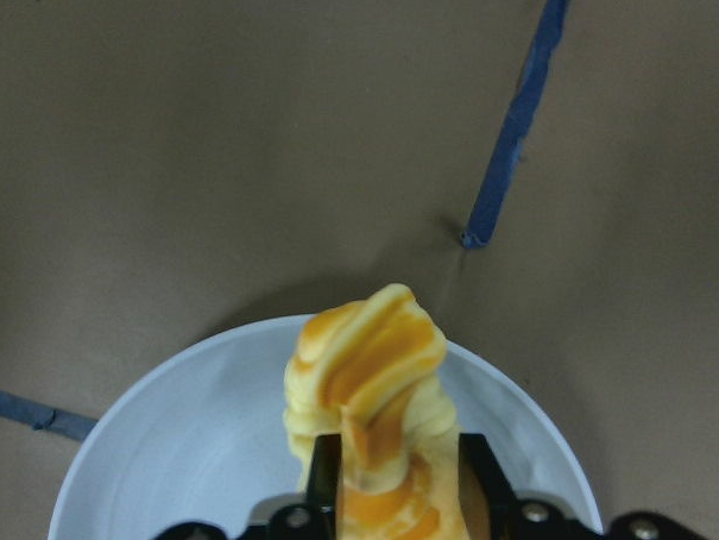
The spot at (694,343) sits 214 mm from the camera.
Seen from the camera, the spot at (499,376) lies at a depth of 189 mm.
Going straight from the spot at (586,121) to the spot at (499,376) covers 100 mm.
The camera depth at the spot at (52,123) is 206 mm.
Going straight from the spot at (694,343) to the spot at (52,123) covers 258 mm.
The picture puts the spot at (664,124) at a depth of 206 mm.
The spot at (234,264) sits 211 mm from the camera.
